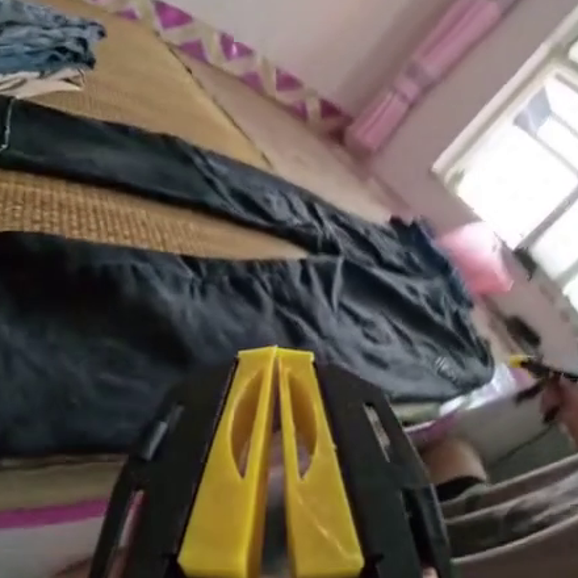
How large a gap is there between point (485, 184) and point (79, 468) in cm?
369.9

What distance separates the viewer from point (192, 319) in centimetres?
44.6

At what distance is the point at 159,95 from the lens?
3.790ft

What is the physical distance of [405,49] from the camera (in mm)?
3425

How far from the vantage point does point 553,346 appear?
7.997ft

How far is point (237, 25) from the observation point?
9.002 feet

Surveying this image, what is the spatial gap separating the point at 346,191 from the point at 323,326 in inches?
56.35

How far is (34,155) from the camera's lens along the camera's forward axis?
0.49m

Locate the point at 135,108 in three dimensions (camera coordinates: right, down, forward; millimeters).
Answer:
(-414, -509, 924)

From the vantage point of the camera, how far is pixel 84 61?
0.78m

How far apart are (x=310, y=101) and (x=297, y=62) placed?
1.499 feet

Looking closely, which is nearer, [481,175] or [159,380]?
[159,380]

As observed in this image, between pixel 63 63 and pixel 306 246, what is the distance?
756mm

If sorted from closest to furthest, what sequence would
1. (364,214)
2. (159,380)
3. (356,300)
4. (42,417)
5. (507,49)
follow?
1. (42,417)
2. (159,380)
3. (356,300)
4. (364,214)
5. (507,49)

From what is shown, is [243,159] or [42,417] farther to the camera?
[243,159]

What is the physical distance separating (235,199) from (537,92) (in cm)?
363.1

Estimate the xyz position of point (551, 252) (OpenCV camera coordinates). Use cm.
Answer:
(220.3, -37.8, 269.4)

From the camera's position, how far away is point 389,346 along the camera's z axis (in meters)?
0.79

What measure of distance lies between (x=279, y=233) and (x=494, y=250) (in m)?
2.03

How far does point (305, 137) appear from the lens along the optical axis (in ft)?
8.43

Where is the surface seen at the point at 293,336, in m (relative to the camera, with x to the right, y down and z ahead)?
(0.006, 0.071, 0.553)

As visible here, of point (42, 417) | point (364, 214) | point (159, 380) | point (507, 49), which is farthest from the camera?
point (507, 49)

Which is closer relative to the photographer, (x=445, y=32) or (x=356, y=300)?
(x=356, y=300)
